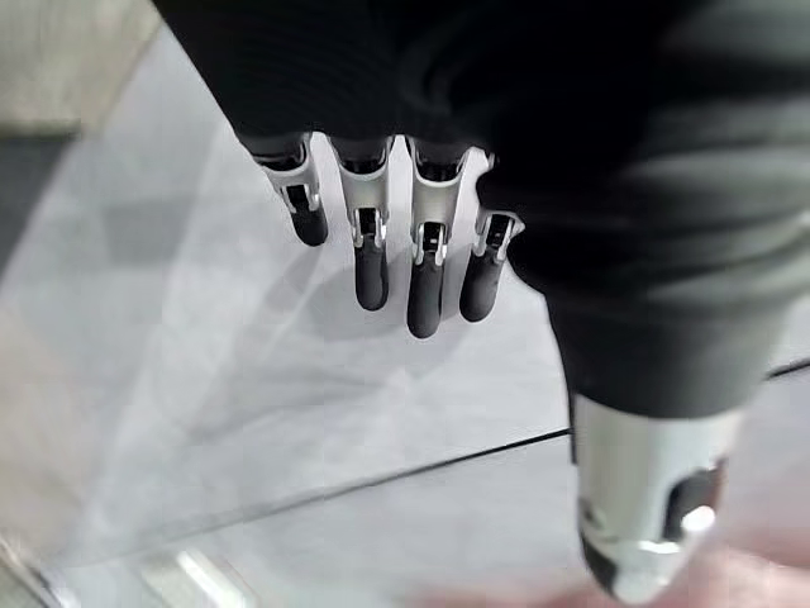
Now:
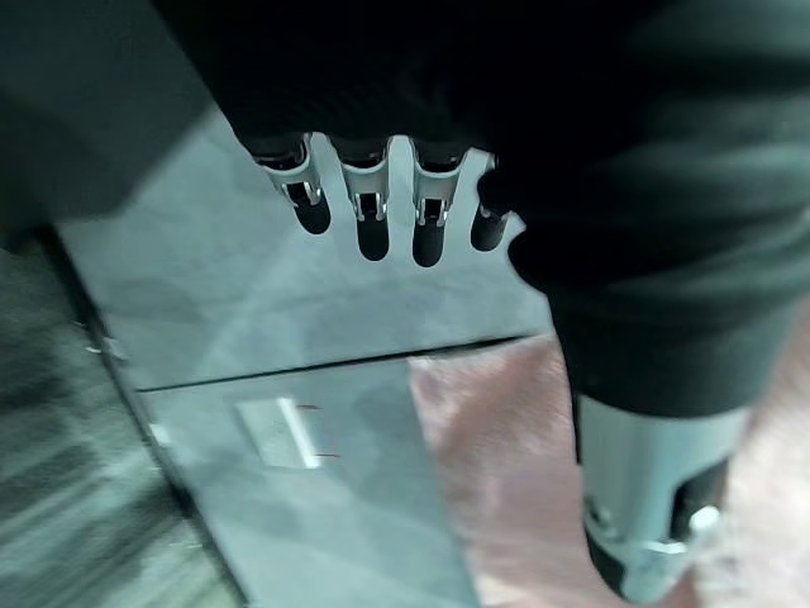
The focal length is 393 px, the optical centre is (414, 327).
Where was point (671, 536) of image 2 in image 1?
on the gripper
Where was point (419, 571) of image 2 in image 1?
out of view
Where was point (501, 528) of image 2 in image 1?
out of view
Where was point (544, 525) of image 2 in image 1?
out of view
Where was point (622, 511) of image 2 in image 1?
on the gripper
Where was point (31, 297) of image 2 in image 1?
out of view
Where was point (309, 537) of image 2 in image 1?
out of view
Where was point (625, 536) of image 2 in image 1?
on the gripper
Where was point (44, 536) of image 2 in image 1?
out of view
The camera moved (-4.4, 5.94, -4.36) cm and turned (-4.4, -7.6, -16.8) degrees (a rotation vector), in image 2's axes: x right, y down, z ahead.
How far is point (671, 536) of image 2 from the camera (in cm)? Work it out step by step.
In image 1: it moves with the camera, so can't triangulate
Estimated depth: about 9.1 cm
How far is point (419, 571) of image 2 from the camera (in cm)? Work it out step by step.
In image 1: out of view, so can't triangulate
Estimated depth: about 43.5 cm
